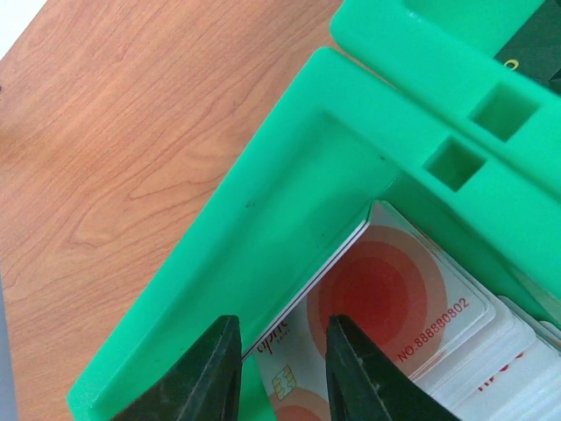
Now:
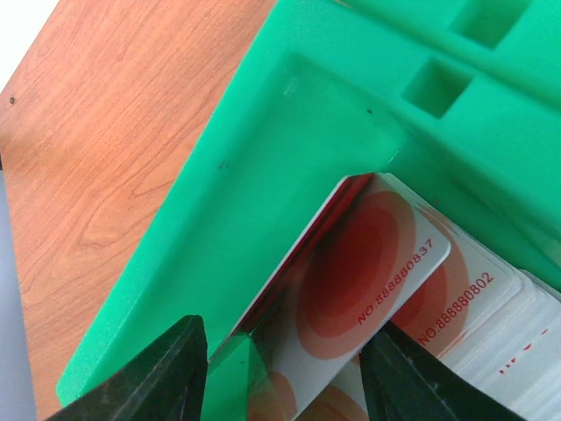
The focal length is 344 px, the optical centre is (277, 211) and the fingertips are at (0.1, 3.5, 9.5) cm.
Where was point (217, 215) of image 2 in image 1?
[235, 244]
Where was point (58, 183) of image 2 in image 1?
[48, 179]
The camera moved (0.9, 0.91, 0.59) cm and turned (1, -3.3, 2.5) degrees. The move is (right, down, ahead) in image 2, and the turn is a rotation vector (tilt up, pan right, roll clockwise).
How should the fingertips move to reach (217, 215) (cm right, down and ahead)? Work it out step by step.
Match in image 1: (235, 244)
Lens distortion: small
With the camera's turn undone = (235, 244) rotated by (-1, 3.3, -2.5) degrees = (257, 251)
Disparity in x = 257 - 217 = 40 px
Pixels from centre = 257 - 277 = -20 px
Depth = (focal length * move right - pixels from centre * move ahead) / disparity = (344 * 0.9 - (-20) * 0.59) / 40 = (309.6 - (-11.8)) / 40 = 321.4 / 40 = 8.0 cm
Right of the camera = (x - centre x) * depth / focal length = (217 - 277) * 8.0 / 344 = -1.4 cm
Down from the camera = (y - centre y) * depth / focal length = (215 - 211) * 8.0 / 344 = 0.1 cm
Offset = (right, down, depth) - fingertips = (-1.4, 0.1, 8.0) - (0.1, 3.5, 9.5) = (-1.5, -3.4, -1.5) cm
Would closing now pinch that exact spot? no
